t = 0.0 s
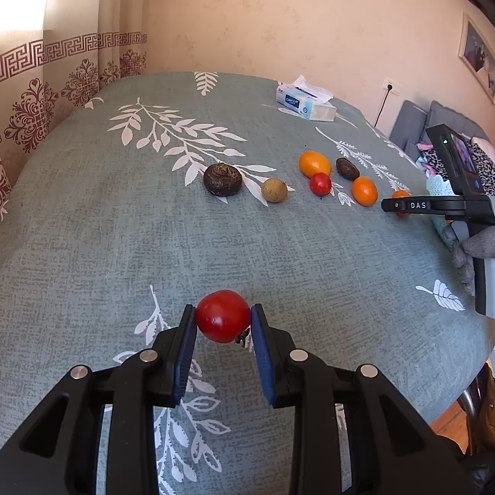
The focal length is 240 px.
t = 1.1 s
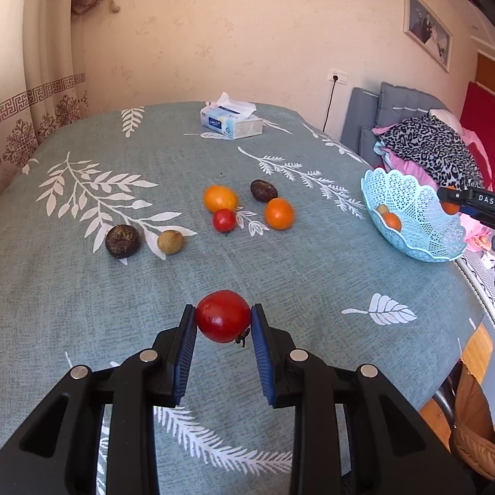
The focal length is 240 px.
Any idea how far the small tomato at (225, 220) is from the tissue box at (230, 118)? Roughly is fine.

Around 305mm.

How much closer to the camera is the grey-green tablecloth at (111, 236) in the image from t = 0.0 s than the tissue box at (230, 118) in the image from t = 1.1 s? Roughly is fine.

263mm.

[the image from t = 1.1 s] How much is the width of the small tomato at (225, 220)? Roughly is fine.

Around 28mm.

